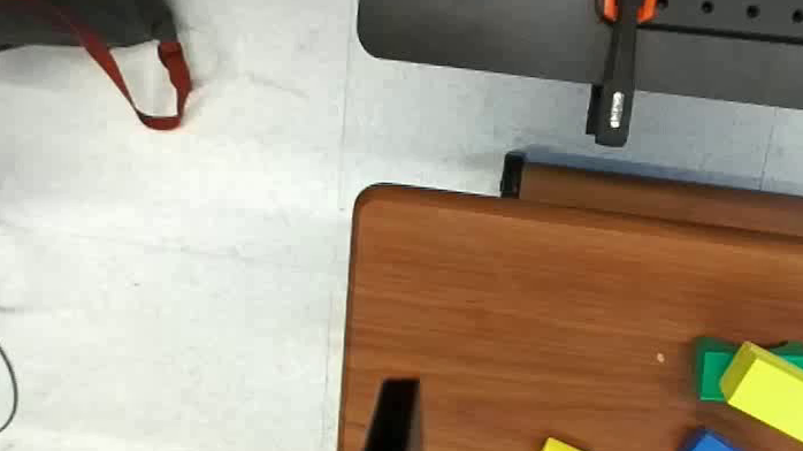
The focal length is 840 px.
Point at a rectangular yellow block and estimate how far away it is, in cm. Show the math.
Pixel: (780, 394)
Endpoints: (772, 426), (801, 370)
Span in the image = sqrt((801 - 772)^2 + (426 - 370)^2) = 63 px
Real span ≈ 3.4 cm
Depth = focal length * real span / span in the image = 840 * 3.4 / 63 = 45.3 cm
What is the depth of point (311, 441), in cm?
151.4
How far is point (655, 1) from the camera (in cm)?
49.7
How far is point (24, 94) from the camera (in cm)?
139.0
